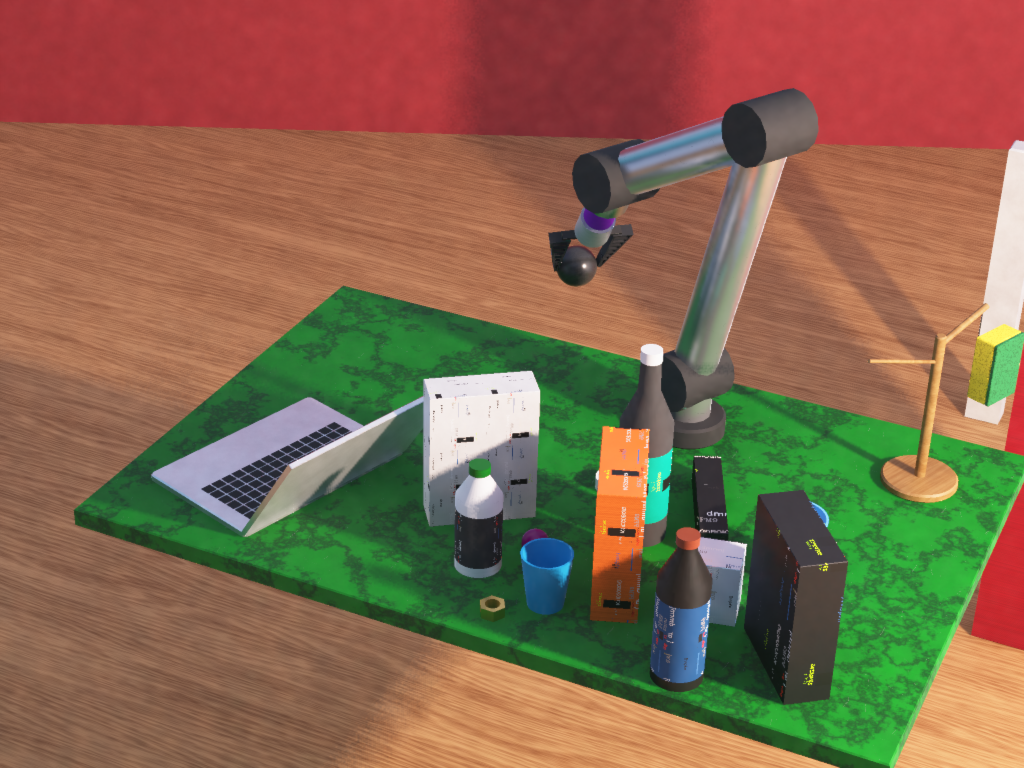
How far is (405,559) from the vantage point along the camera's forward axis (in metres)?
2.74

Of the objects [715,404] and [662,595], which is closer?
[662,595]

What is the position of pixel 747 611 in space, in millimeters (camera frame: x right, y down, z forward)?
(312, 302, 2598)

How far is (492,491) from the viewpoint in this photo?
2.65 meters

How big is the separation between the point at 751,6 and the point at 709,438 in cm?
305.2

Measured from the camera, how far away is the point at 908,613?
104.67 inches

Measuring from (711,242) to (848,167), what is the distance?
315.2 cm

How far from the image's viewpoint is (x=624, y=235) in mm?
3065

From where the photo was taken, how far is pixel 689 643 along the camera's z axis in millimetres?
2465

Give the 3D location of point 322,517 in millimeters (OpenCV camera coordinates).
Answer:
(-273, 192, 2821)

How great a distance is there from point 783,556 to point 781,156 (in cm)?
58.2

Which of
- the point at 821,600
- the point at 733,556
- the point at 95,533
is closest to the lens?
the point at 821,600

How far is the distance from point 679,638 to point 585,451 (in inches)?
22.90

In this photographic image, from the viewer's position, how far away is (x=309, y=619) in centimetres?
389.6

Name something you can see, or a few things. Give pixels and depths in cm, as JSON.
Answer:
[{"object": "cup", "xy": [546, 574], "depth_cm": 259.1}, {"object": "box", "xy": [709, 498], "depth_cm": 280.8}]

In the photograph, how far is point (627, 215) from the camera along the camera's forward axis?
5.53 m

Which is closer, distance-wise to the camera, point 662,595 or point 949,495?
point 662,595

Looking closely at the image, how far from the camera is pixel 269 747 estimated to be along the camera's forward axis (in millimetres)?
3567
